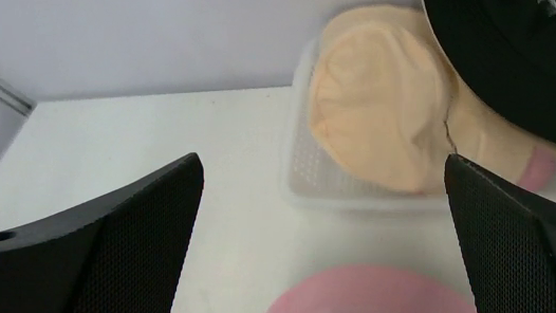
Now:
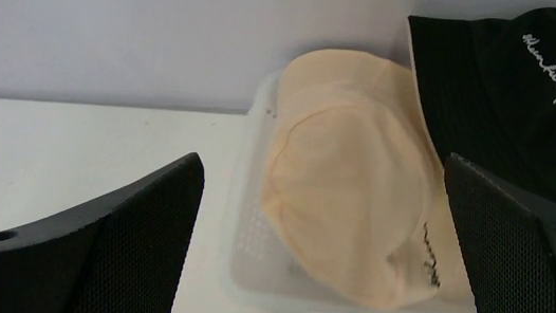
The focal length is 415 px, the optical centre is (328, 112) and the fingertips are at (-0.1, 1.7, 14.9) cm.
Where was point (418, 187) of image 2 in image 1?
[432, 82]
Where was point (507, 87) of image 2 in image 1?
out of view
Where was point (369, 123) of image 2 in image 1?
[389, 37]
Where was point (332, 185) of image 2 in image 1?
[366, 98]
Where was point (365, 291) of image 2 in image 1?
[399, 176]
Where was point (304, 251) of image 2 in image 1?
[348, 156]
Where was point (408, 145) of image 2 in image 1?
[421, 50]
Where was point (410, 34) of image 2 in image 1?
out of view
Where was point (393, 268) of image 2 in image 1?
[419, 148]
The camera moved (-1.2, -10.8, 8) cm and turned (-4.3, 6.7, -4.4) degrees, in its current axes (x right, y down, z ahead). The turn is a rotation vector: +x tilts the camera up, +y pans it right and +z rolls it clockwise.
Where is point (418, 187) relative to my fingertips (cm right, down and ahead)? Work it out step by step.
Same point in image 1: (432, 82)
Lens distortion: small
With the camera's turn undone = (432, 82) rotated by (4.3, -6.7, 4.4) degrees = (385, 58)
Parallax in y = 58 - 187 = -129 px
Pixels from centre = 58 - 112 = -54 px
Depth = (focal length · move down - pixels from centre · move ahead) / parallax = (415 · (-10.8) - (-54) · 8) / (-129) = (-4482 - (-432)) / (-129) = -4050 / (-129) = 31.4 cm
Right of the camera = (x - centre x) · depth / focal length = (418 - 328) · 31.4 / 415 = 6.8 cm
Down from the camera = (y - centre y) · depth / focal length = (187 - 112) · 31.4 / 415 = 5.7 cm
From the fingertips = (right, down, depth) - fingertips = (6.8, 5.7, 31.4) - (-0.1, 1.7, 14.9) = (6.9, 4.0, 16.5) cm
Between the fingers? no
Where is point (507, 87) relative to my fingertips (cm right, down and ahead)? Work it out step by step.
Same point in image 1: out of view, so can't triangulate
Estimated depth ≈ 31.5 cm
Right of the camera = (x - centre x) · depth / focal length = (507 - 328) · 31.5 / 415 = 13.6 cm
Down from the camera = (y - centre y) · depth / focal length = (87 - 112) · 31.5 / 415 = -1.9 cm
From the fingertips = (right, down, depth) - fingertips = (13.6, -1.9, 31.5) - (-0.1, 1.7, 14.9) = (13.7, -3.6, 16.6) cm
Between the fingers? no
